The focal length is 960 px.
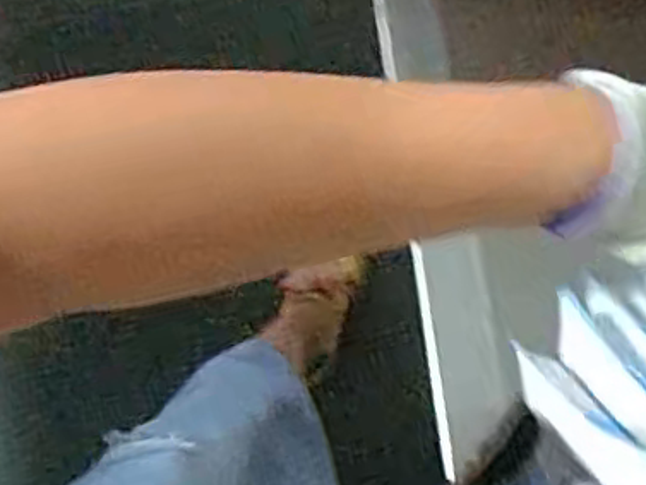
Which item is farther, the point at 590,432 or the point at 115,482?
the point at 115,482

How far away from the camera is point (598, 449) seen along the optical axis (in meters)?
0.29

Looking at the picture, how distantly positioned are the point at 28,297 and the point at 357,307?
91.5cm

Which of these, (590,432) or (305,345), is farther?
(305,345)

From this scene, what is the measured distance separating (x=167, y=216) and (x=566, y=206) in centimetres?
11.4

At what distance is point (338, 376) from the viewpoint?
1182mm

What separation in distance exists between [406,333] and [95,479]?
0.55m

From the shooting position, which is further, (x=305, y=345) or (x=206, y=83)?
(x=305, y=345)

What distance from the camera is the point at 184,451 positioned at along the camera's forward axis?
2.331ft

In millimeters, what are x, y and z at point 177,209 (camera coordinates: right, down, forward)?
(-41, -9, 279)

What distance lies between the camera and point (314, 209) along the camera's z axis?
281 millimetres

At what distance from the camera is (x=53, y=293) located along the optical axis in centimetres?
28.8

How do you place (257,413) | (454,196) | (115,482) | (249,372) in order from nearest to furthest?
(454,196) → (115,482) → (257,413) → (249,372)

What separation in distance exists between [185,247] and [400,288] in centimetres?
90.9

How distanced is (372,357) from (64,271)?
914 millimetres

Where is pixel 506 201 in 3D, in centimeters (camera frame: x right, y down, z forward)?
(5.3, -1.2, 27.6)

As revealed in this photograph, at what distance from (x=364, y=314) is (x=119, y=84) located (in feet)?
2.99

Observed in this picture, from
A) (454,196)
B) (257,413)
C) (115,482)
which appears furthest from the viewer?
(257,413)

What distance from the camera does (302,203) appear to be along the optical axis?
0.919 feet

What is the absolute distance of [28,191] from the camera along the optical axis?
27.6cm

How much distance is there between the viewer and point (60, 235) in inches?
10.95

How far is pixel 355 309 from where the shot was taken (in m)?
1.19

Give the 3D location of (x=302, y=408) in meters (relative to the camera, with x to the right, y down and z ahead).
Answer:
(-0.017, 0.144, 0.838)
